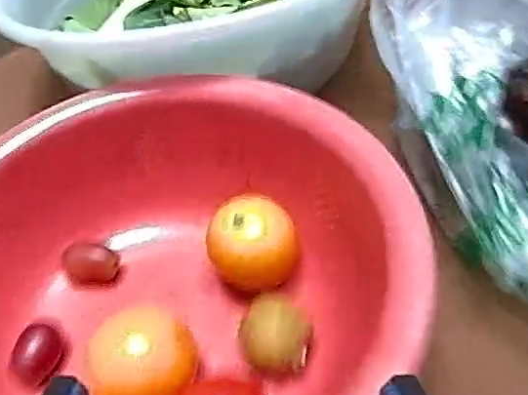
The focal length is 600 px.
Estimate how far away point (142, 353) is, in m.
0.20
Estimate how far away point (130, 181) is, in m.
0.27
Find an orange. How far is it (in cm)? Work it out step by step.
Pixel: (254, 247)
Opposite edges: (209, 255), (294, 231)
Size in pixels = sqrt((294 - 209)^2 + (255 - 231)^2) = 88 px
True size: about 3.4 cm
Depth = focal length * true size / size in pixels = 600 * 3.4 / 88 = 23.2 cm
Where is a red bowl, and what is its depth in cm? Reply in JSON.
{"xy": [134, 168], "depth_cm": 26.7}
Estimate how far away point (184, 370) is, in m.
0.20
